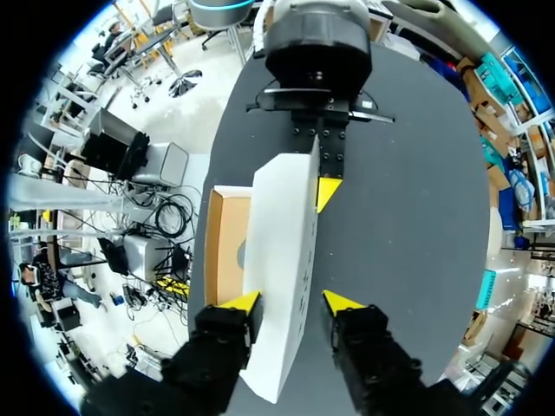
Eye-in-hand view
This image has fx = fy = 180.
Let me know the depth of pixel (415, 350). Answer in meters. Around 0.255 meters
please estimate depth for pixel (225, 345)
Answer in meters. Around 0.060 meters
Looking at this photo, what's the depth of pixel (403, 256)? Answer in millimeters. Around 267 millimeters
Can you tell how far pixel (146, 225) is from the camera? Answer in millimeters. Around 890 millimeters
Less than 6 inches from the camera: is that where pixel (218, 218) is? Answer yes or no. No
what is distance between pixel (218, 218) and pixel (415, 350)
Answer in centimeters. Around 49.4 centimeters
